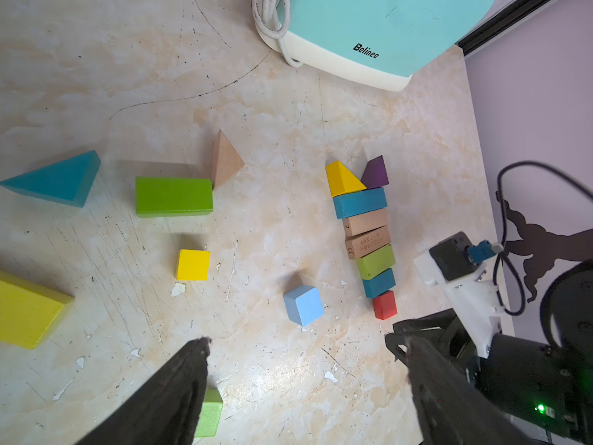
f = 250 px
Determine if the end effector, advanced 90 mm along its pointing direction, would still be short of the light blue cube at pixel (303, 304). Yes.
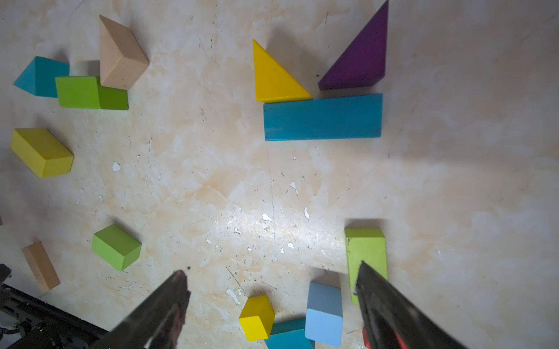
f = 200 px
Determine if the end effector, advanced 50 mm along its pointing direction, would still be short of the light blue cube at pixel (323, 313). No.
